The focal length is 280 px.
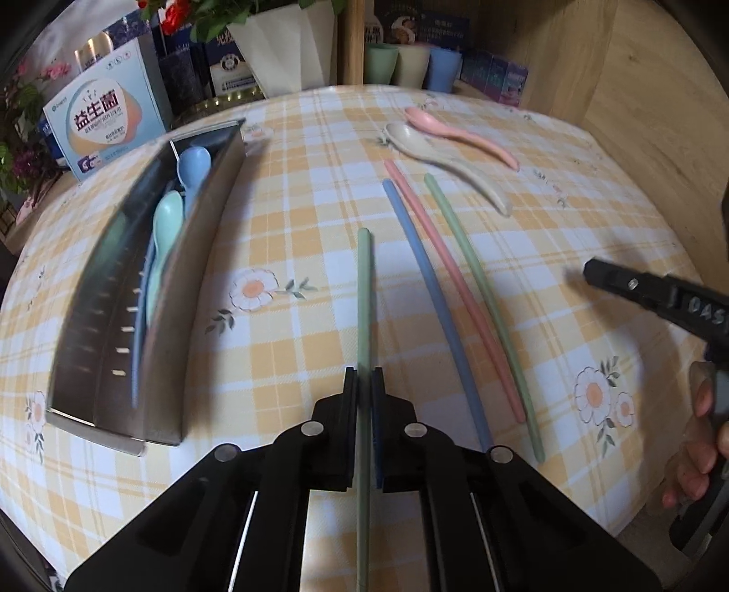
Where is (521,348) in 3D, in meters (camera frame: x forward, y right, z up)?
(0.144, 0.093, -0.027)

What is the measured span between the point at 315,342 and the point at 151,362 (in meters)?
0.08

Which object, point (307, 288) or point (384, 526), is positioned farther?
point (307, 288)

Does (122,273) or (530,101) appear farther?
(530,101)

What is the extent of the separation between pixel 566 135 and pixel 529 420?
0.54 meters

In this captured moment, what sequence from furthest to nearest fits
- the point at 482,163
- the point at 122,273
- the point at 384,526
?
the point at 482,163 → the point at 122,273 → the point at 384,526

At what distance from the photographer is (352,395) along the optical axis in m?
0.10

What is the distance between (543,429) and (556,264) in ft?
0.42

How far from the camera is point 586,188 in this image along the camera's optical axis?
0.25m

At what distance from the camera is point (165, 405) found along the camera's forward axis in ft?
0.33

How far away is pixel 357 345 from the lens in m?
0.14

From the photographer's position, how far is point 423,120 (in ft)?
0.88

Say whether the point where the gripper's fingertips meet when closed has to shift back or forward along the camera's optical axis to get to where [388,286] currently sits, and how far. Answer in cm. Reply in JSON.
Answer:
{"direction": "forward", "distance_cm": 3.2}

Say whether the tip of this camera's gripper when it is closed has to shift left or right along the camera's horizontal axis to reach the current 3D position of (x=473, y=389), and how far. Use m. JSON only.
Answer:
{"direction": "right", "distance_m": 0.057}

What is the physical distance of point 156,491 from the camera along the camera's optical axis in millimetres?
94

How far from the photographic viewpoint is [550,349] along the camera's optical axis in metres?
0.14

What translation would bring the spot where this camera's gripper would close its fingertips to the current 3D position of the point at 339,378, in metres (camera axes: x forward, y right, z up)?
(0.005, -0.011, -0.002)

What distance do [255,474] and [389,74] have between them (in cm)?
52.3

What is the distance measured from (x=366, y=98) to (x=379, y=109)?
0.133 ft

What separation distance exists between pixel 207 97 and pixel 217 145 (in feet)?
1.43

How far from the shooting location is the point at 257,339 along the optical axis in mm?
144

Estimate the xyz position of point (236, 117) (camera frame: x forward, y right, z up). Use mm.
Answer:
(307, -181, 265)

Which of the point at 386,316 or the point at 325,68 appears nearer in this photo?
the point at 386,316

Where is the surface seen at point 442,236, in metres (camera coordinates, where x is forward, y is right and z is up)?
(0.186, 0.055, 0.046)

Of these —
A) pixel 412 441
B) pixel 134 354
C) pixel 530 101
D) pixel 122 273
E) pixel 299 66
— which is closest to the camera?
pixel 412 441

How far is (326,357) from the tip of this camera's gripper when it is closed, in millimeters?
22

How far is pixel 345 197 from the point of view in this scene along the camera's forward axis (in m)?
0.20
